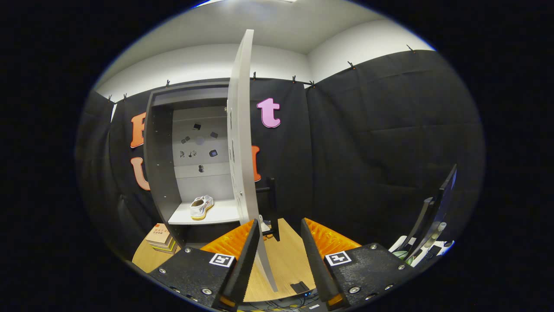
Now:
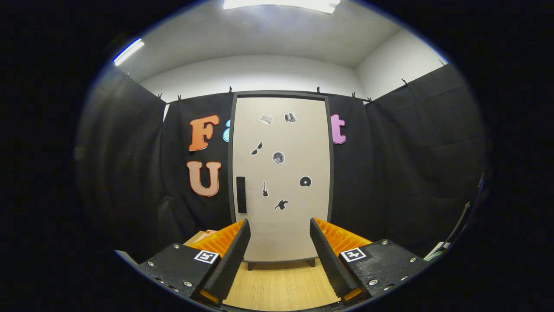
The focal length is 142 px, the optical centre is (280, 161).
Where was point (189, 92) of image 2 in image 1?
[134, 90]
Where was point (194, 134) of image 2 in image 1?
[135, 131]
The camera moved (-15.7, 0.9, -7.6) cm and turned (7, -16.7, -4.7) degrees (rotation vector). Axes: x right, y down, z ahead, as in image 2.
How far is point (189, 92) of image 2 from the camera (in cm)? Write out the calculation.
Match in image 1: (134, 90)
Lens distortion: too large to triangulate
Depth: about 118.6 cm
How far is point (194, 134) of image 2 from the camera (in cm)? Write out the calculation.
Match in image 1: (135, 131)
Lens distortion: too large to triangulate
Depth: about 106.4 cm
